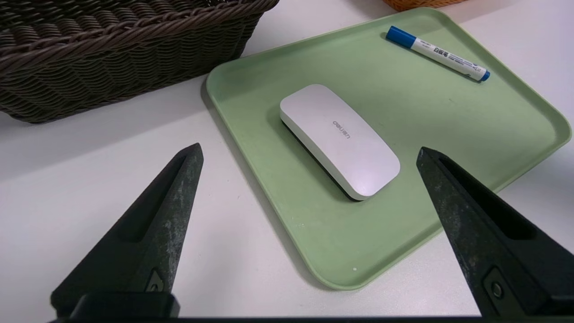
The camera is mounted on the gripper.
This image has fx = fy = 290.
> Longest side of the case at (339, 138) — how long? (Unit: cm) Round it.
13 centimetres
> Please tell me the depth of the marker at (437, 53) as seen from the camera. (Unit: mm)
380 millimetres
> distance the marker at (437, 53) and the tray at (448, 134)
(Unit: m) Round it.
0.12 metres
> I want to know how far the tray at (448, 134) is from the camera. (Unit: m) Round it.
0.33 metres
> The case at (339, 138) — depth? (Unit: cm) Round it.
27 centimetres
